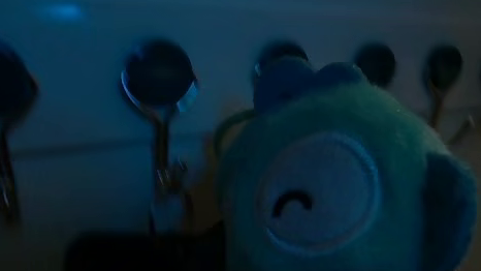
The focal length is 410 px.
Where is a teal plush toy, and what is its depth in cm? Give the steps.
Pixel: (348, 204)
Edges: (227, 242), (469, 242)
Span in the image = 469 - 227 = 242 px
Physical span ≈ 4.3 cm
Depth = focal length * physical span / span in the image = 410 * 4.3 / 242 = 7.3 cm
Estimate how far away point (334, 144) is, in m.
0.075
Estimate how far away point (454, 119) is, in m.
0.200
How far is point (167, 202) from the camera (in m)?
0.129
